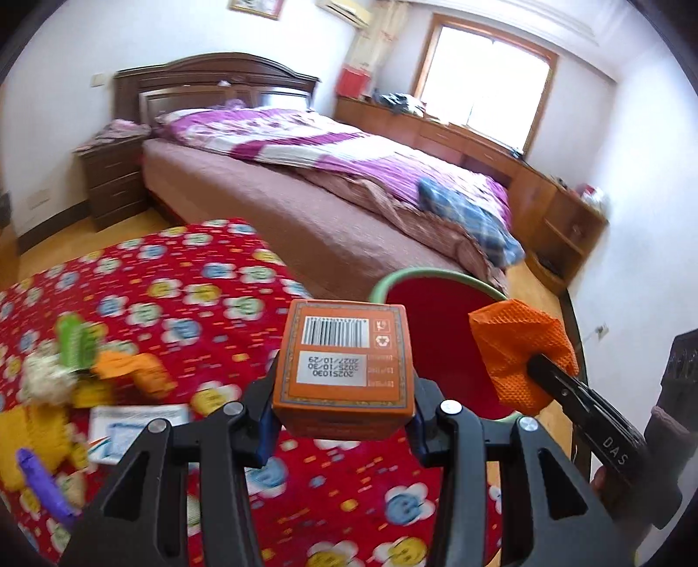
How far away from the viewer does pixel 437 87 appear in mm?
2513

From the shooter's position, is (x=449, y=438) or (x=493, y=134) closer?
(x=449, y=438)

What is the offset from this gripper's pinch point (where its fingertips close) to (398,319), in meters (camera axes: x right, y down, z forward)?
(0.019, -0.024, -0.036)

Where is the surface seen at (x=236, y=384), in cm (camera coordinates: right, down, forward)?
(-9.4, 8.3, 20.6)

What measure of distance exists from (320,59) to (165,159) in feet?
7.481

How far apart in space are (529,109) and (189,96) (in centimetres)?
336.8

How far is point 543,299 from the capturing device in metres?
1.644

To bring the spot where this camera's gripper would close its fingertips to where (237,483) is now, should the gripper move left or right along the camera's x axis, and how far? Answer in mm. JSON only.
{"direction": "left", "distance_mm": 26}

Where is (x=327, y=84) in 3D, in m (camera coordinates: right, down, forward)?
(-0.219, -2.413, 2.499)

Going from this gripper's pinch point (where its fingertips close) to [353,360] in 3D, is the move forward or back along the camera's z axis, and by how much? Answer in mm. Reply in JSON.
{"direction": "back", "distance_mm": 48}

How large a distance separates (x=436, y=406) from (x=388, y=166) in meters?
1.262

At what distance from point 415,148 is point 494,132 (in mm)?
1044

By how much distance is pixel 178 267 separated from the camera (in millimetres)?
296

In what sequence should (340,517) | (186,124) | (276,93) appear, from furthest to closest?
(276,93) → (186,124) → (340,517)

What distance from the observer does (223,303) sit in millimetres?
271

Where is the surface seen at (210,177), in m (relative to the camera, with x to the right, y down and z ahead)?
(-0.514, -0.421, 0.863)

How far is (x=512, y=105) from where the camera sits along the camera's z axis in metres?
2.115

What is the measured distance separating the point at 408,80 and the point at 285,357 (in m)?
3.682

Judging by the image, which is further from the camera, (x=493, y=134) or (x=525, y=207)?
(x=493, y=134)

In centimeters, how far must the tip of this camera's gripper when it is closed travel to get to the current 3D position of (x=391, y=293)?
21.3

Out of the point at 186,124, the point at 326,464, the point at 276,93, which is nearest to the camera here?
the point at 326,464

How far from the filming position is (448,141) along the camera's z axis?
2.413 meters

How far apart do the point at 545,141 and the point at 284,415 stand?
133.83 inches

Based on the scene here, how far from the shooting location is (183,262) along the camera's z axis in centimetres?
30.5

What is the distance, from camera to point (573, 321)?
1368 millimetres

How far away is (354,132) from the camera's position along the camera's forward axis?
1.957 metres

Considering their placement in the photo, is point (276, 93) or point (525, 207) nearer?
point (276, 93)
